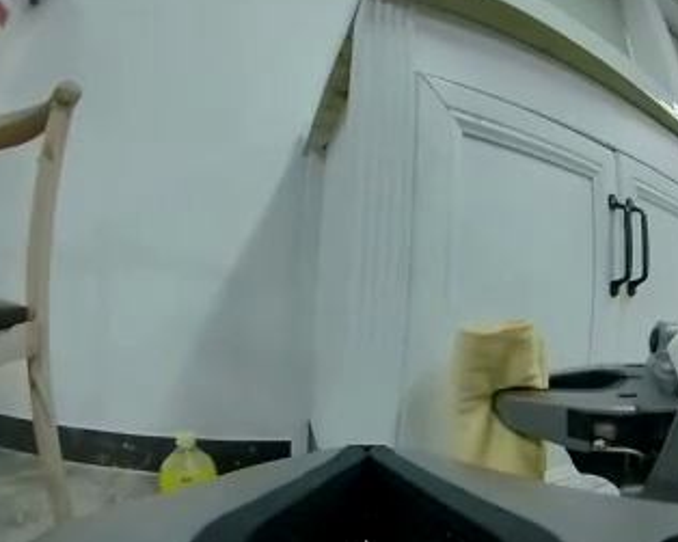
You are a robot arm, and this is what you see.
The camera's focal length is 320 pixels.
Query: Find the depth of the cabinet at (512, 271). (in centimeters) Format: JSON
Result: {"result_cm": 28.8}
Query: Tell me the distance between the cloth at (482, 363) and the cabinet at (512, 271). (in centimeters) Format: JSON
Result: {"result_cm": 12.0}
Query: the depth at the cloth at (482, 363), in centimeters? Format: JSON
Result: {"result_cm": 21.2}
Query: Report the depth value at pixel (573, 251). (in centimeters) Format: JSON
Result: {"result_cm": 30.7}
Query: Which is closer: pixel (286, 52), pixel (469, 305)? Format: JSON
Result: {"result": "pixel (469, 305)"}
